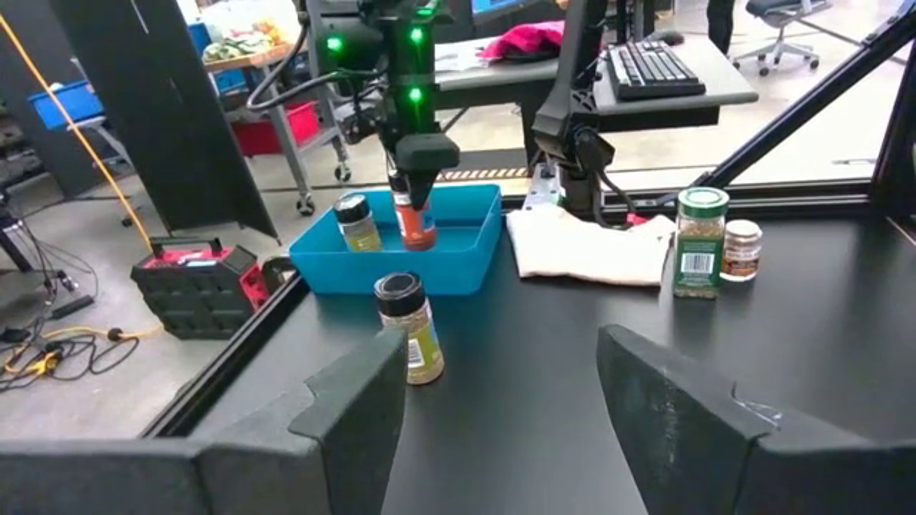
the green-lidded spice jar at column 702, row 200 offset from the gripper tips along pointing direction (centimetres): 34.1
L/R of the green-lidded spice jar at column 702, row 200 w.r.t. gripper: right
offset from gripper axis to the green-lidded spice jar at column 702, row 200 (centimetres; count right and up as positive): [21.9, -4.1]
